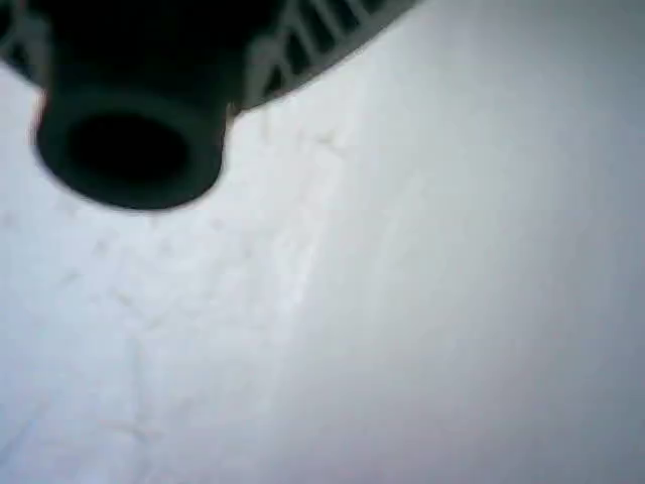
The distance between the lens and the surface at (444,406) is twenty-six centimetres.
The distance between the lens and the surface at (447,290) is twenty-five centimetres.
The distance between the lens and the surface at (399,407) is twenty-six centimetres.
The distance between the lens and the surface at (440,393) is twenty-six centimetres.
